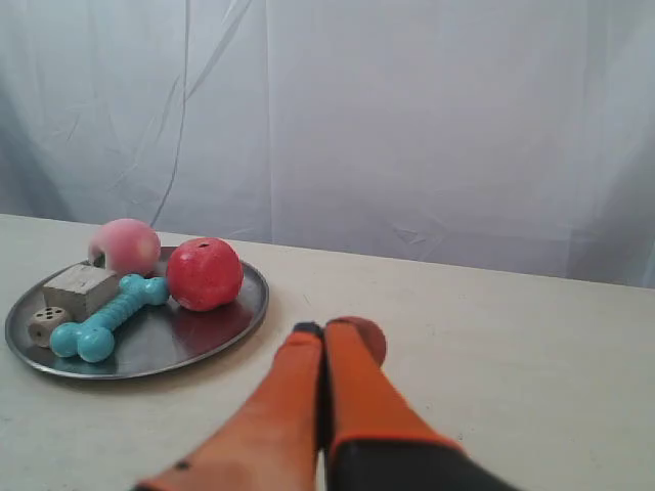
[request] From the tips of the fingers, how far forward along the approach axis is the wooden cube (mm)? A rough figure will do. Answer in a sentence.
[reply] Along the gripper's pointing direction, the wooden cube lies ahead of the fingertips by 342 millimetres.
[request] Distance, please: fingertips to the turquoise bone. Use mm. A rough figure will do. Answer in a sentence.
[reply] The turquoise bone sits 432 millimetres from the gripper's fingertips.
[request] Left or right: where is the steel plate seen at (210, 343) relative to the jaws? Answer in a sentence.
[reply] The steel plate lies to the gripper's left.
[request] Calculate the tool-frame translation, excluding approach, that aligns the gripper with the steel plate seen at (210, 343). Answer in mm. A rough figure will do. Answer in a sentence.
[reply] The in-plane displacement from the gripper axis to the steel plate seen at (210, 343) amounts to 110 millimetres to the left and 213 millimetres down.
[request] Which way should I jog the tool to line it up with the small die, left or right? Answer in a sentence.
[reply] To line up with the small die, the gripper must shift left.
